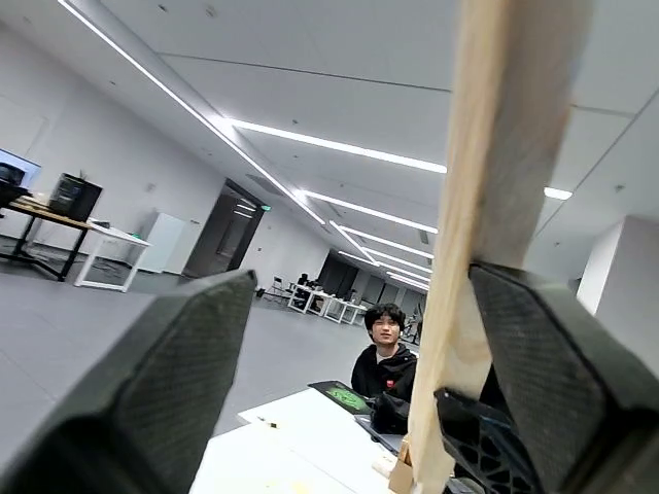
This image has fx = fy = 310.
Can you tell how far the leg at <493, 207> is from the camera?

4 in.

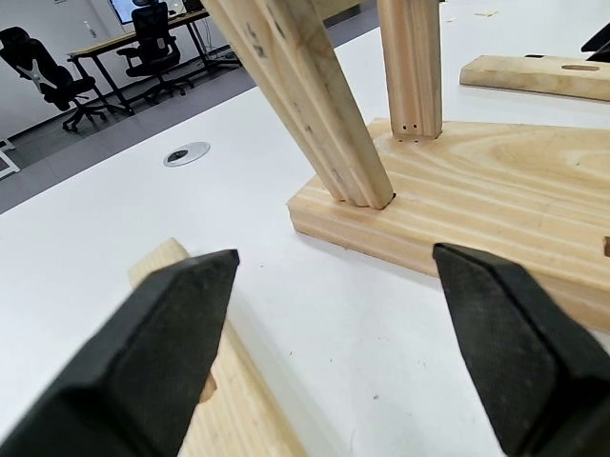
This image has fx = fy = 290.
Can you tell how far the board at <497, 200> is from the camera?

7 in.

